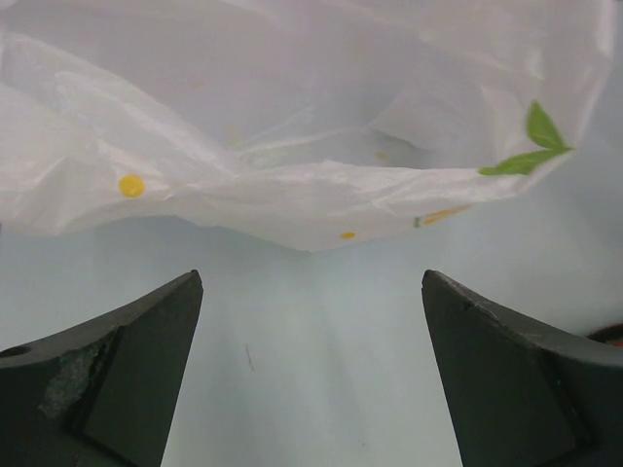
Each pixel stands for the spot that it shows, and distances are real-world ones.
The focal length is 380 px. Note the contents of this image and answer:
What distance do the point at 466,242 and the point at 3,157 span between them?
0.380 m

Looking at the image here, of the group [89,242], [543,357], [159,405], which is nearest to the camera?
[543,357]

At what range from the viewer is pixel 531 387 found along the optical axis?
7.6 cm

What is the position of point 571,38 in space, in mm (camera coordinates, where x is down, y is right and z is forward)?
(-111, 144, 212)

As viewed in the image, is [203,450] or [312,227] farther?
[203,450]

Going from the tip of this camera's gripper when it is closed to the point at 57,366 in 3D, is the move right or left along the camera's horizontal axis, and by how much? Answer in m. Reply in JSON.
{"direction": "left", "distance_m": 0.044}

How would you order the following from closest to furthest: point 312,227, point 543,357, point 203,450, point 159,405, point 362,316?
point 543,357 < point 159,405 < point 312,227 < point 203,450 < point 362,316

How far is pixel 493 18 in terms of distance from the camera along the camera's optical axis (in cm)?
24.9

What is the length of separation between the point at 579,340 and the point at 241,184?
16.5cm

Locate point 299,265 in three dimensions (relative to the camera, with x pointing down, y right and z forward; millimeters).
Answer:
(29, -16, 389)

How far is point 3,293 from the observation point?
375 millimetres

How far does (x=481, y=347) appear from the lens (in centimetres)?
9.8

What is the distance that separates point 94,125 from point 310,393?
260 mm

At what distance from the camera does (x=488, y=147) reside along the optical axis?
25.8cm

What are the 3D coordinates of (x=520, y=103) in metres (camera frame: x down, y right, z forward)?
(-0.086, 0.132, 0.243)

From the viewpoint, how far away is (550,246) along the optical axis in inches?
15.62

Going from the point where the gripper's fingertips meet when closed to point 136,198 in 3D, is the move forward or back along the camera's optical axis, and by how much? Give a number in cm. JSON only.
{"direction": "forward", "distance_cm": 4.1}

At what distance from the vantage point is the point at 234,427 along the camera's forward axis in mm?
316

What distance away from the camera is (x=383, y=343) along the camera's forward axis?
350 millimetres

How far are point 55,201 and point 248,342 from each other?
8.72 inches

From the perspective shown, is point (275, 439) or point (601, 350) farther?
point (275, 439)

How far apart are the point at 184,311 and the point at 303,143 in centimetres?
37.3

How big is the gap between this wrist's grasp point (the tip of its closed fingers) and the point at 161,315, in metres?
0.058

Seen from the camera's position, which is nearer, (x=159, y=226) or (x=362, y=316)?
(x=362, y=316)

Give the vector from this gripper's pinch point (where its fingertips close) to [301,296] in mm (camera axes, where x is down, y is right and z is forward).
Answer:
(41, -11, 224)

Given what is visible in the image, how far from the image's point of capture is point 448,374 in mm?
122

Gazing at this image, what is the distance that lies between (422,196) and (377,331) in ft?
0.581
